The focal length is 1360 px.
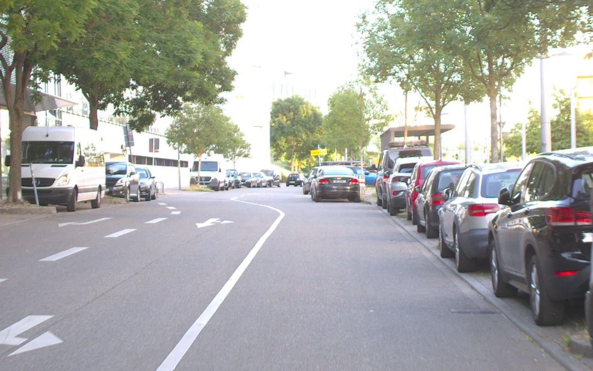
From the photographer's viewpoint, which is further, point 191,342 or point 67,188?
point 67,188

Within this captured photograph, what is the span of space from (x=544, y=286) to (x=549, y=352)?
1.31 meters

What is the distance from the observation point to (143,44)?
1407 inches

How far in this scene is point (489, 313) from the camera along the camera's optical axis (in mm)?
14088

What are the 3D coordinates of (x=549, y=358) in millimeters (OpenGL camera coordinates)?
(2045, -1388, -10954)

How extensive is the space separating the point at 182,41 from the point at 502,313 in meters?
24.2

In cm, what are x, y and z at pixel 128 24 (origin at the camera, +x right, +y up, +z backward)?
(-406, 387, -3292)

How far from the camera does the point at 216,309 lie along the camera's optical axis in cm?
1431

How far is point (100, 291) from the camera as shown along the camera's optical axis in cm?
1600

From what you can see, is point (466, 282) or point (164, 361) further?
point (466, 282)

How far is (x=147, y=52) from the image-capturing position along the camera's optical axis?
118 feet

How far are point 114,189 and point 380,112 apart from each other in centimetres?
3280

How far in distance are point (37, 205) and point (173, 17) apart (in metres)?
6.30

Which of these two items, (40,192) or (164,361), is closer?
(164,361)

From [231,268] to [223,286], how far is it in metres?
2.48

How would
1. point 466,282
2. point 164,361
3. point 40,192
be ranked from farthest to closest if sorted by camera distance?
point 40,192, point 466,282, point 164,361

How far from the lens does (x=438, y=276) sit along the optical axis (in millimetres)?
18217

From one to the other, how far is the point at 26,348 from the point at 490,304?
18.6 ft

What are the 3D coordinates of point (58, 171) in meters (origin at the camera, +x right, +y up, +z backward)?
(-6.89, 0.42, -39.33)

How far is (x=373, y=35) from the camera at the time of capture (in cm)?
3556

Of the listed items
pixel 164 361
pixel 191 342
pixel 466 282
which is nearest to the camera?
pixel 164 361

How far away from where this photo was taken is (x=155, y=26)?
37.1 m

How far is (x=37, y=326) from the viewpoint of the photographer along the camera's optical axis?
12.7m
